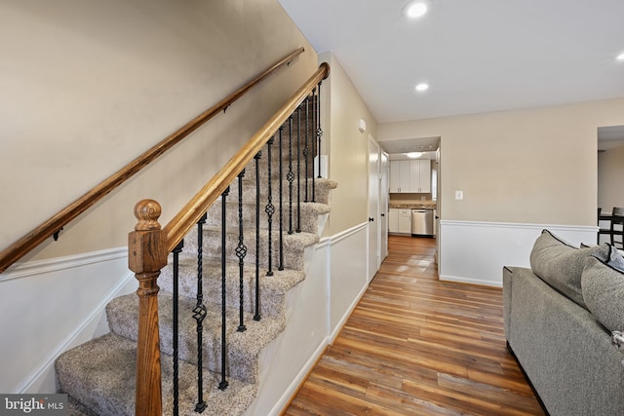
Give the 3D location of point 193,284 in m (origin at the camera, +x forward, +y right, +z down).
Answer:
(1.48, -0.67, 0.44)

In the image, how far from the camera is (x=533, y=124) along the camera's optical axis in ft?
10.6

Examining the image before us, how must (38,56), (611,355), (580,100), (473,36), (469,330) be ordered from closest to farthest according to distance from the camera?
(611,355) < (38,56) < (473,36) < (469,330) < (580,100)

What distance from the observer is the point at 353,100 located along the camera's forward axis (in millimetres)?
2617

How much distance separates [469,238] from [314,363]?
2.77 m

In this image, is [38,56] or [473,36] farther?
[473,36]

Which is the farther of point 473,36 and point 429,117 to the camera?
point 429,117

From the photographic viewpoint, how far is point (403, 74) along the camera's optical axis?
2.40m

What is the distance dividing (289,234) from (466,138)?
3103mm

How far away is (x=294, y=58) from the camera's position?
3074 mm

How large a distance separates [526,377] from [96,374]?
2456mm

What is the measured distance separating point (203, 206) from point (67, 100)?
1.07 metres

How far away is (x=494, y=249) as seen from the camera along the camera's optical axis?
341 cm

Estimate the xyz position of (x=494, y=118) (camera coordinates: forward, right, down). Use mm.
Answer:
(3363, 2350, -1153)

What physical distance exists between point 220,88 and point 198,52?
0.93 feet

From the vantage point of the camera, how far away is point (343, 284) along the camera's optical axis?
2.42m

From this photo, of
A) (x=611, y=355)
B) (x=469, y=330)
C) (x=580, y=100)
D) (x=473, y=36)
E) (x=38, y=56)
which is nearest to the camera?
(x=611, y=355)

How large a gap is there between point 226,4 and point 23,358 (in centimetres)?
264

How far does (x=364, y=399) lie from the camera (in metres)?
1.56

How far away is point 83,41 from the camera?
133 cm

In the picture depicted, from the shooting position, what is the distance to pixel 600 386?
3.08 ft

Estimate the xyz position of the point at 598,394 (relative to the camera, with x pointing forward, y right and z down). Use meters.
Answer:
(0.94, 1.03, 0.67)

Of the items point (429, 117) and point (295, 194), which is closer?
point (295, 194)
